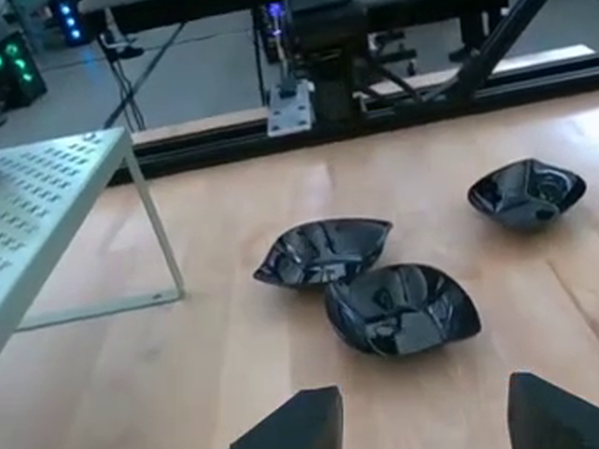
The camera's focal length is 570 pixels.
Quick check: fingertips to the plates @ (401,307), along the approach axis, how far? Roughly 23.8cm.
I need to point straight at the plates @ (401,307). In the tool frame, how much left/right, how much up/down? Right 1.1cm and down 7.4cm.
